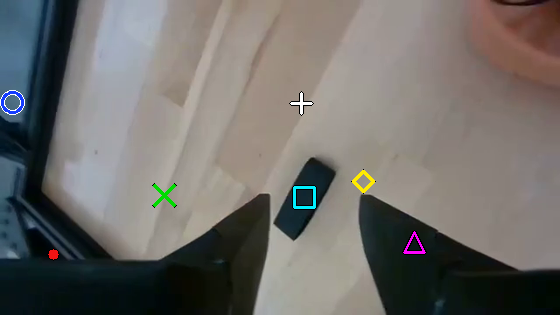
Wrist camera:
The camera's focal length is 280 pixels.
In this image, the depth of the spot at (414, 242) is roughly 0.069 m.
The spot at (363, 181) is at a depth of 0.189 m.
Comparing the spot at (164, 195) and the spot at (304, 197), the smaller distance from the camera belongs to the spot at (304, 197).
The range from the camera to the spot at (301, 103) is 0.196 m.
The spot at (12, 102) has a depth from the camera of 0.280 m.
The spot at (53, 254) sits 0.298 m from the camera.
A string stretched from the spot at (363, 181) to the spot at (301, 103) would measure 0.068 m.
